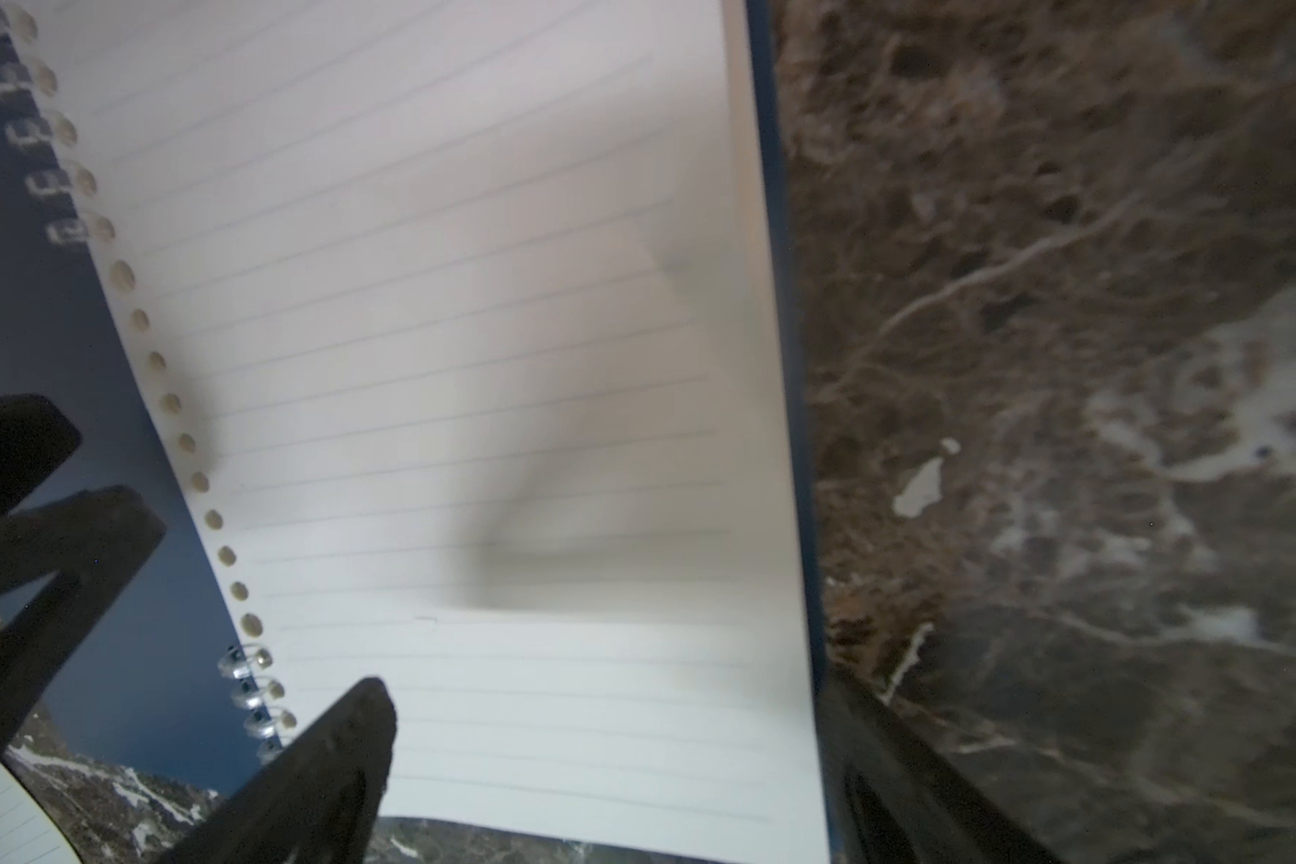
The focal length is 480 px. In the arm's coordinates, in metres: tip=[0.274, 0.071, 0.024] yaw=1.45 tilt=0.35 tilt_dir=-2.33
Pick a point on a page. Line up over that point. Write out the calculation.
Page: pixel (439, 298)
Going straight down, the gripper lands at: (623, 652)
Gap right in the picture ~ -0.037 m
Gap up in the picture ~ 0.072 m
Picture right, in the arm's axes = (cos(yaw), sin(yaw)) = (cos(1.45), sin(1.45)) = (0.121, 0.993)
Picture up, in the arm's axes = (-sin(yaw), cos(yaw)) = (-0.993, 0.121)
Move = gap right * picture right + gap up * picture up = -0.037 * (0.121, 0.993) + 0.072 * (-0.993, 0.121) = (-0.076, -0.028) m
Goal = tip + move = (0.274, 0.071) + (-0.076, -0.028) = (0.198, 0.043) m
Length of the move = sqrt((-0.076)**2 + (-0.028)**2) = 0.081 m
Lined up already (within 0.02 m)? 0.081 >= 0.02, so no
